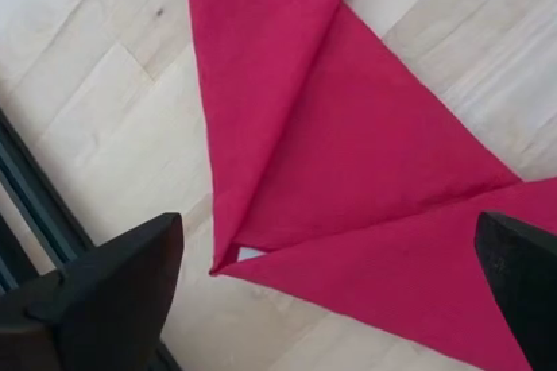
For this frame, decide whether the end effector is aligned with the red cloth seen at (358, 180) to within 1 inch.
No.
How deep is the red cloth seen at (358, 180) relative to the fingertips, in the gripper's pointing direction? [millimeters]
130 millimeters.
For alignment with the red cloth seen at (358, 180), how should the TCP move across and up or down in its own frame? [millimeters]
Right: 26 millimeters, down: 39 millimeters.
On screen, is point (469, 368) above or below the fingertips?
Below.
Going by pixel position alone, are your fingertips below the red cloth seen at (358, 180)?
Yes.
